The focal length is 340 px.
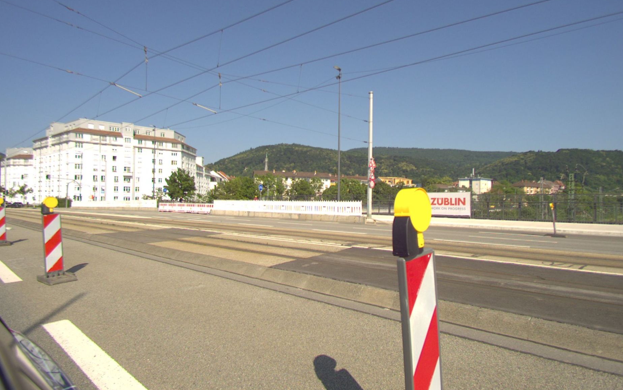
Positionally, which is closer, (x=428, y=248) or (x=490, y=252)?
(x=490, y=252)

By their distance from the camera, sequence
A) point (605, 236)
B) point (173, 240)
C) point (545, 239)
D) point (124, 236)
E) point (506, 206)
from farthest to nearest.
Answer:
1. point (506, 206)
2. point (605, 236)
3. point (545, 239)
4. point (124, 236)
5. point (173, 240)

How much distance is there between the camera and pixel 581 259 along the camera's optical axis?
722cm

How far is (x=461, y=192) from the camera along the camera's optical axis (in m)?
25.8

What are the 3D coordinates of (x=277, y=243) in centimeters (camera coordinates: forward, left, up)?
(939, 95, -131)

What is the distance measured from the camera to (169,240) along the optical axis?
10.4 meters

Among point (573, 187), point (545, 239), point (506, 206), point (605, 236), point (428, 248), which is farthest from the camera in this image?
point (573, 187)

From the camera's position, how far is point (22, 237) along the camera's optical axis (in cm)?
1277

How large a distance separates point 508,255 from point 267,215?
22.0 meters

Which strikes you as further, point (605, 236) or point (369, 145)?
point (369, 145)

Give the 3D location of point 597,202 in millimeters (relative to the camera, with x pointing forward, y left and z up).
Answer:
(20696, -17458, -429)

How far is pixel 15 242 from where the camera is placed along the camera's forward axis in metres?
11.0

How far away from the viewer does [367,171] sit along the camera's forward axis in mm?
25902

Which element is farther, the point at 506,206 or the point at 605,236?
the point at 506,206

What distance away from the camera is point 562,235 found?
15.0 metres

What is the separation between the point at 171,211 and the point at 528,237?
1429 inches

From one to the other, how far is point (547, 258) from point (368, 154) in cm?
1937

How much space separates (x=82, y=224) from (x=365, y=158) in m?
18.7

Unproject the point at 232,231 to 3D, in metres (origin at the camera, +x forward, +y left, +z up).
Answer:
(13.82, 3.26, -1.43)

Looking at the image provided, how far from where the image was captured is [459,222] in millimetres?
23283

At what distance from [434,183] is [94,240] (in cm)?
1251

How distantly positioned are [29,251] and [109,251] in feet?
7.45

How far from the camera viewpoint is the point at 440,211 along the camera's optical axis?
26833 millimetres
